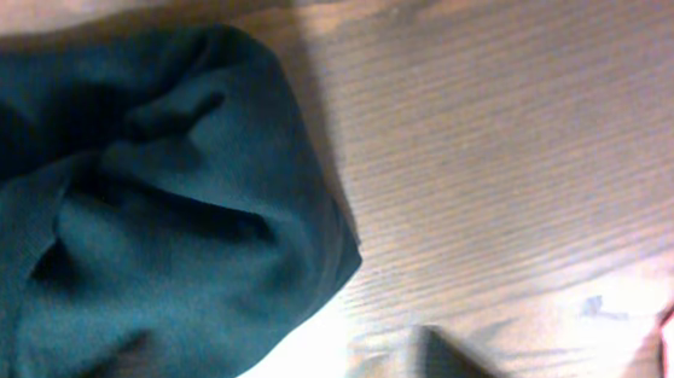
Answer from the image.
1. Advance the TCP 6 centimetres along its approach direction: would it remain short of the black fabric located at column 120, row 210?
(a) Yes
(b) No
b
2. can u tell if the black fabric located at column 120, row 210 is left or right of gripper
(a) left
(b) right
a
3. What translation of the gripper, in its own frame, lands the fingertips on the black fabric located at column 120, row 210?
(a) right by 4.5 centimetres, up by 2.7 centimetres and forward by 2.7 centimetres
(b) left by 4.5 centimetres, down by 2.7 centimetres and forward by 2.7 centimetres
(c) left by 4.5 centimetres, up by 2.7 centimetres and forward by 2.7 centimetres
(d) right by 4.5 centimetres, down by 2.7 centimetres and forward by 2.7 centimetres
c
